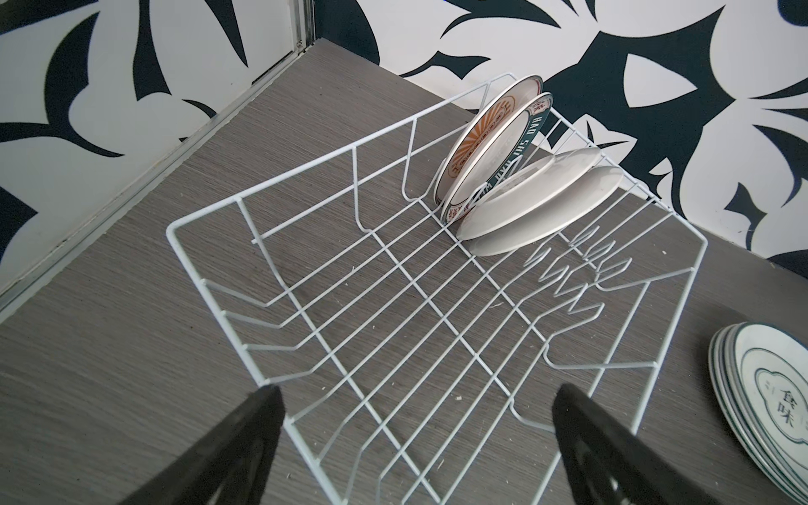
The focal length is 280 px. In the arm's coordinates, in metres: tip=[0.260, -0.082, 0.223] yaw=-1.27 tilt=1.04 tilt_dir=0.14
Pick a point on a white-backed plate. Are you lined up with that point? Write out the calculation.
White-backed plate: at (590, 190)
Spot straight below the gripper: (352, 419)
Gap right in the image ~ 0.187 m
Gap up in the image ~ 0.171 m
Image right, in the arm's axes = (cos(yaw), sin(yaw)) = (cos(-1.27), sin(-1.27)) = (0.296, -0.955)
Image up, in the arm's axes = (-sin(yaw), cos(yaw)) = (0.955, 0.296)
Move = gap right * image right + gap up * image up = 0.187 * (0.296, -0.955) + 0.171 * (0.955, 0.296) = (0.219, -0.128) m
Target = tip + move = (0.260, -0.082) + (0.219, -0.128) = (0.479, -0.210) m
Distance to move = sqrt(0.219**2 + (-0.128)**2) = 0.254 m
Lined up (within 0.02 m)? 0.254 >= 0.02, so no
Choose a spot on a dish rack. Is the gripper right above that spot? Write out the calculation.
Dish rack: at (469, 318)
Spot straight below the gripper: (352, 419)
Gap right in the image ~ 0.130 m
Gap up in the image ~ 0.100 m
Image right, in the arm's axes = (cos(yaw), sin(yaw)) = (cos(-1.27), sin(-1.27)) = (0.296, -0.955)
Image up, in the arm's axes = (-sin(yaw), cos(yaw)) = (0.955, 0.296)
Move = gap right * image right + gap up * image up = 0.130 * (0.296, -0.955) + 0.100 * (0.955, 0.296) = (0.134, -0.095) m
Target = tip + move = (0.260, -0.082) + (0.134, -0.095) = (0.394, -0.177) m
Distance to move = sqrt(0.134**2 + (-0.095)**2) = 0.164 m
Lined up (within 0.02 m)? 0.164 >= 0.02, so no
